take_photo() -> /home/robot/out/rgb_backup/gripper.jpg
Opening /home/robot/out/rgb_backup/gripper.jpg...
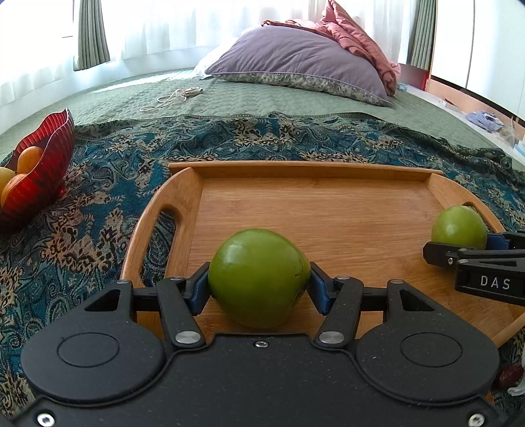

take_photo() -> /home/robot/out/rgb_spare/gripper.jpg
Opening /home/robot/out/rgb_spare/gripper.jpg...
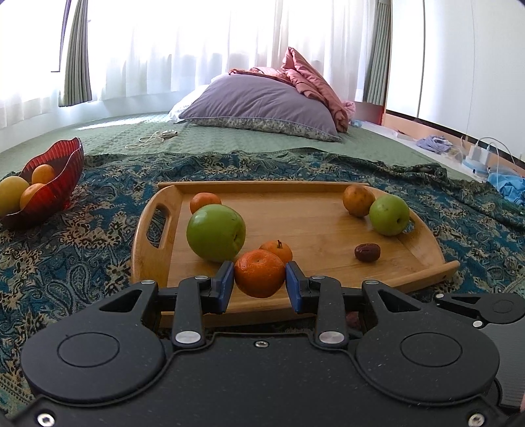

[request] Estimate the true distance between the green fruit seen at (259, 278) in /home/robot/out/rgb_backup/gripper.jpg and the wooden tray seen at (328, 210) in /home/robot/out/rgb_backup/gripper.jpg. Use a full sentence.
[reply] As the crow flies, the green fruit seen at (259, 278) in /home/robot/out/rgb_backup/gripper.jpg to the wooden tray seen at (328, 210) in /home/robot/out/rgb_backup/gripper.jpg is 14.4cm.
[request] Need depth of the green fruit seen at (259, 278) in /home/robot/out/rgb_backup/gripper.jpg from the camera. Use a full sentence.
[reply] By my estimate, the green fruit seen at (259, 278) in /home/robot/out/rgb_backup/gripper.jpg is 10.8cm from the camera.
